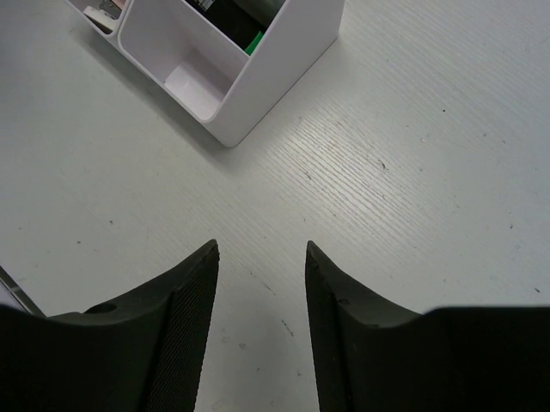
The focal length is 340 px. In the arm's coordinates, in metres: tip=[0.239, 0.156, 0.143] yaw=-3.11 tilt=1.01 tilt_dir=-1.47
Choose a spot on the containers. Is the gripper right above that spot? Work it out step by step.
Containers: pixel (284, 78)
Where the gripper would land: (283, 249)
Error right in the picture ~ 0.002 m
Error up in the picture ~ 0.131 m
Picture right, in the arm's axes = (cos(yaw), sin(yaw)) = (cos(-3.11), sin(-3.11)) = (-1.000, -0.032)
Picture up, in the arm's axes = (-sin(yaw), cos(yaw)) = (0.032, -1.000)
Move = error right * picture right + error up * picture up = 0.002 * (-1.000, -0.032) + 0.131 * (0.032, -1.000) = (0.002, -0.131) m
Goal = tip + move = (0.239, 0.156) + (0.002, -0.131) = (0.241, 0.025) m
Length of the move = sqrt(0.002**2 + (-0.131)**2) = 0.131 m
Lined up (within 0.02 m)? 0.131 >= 0.02, so no
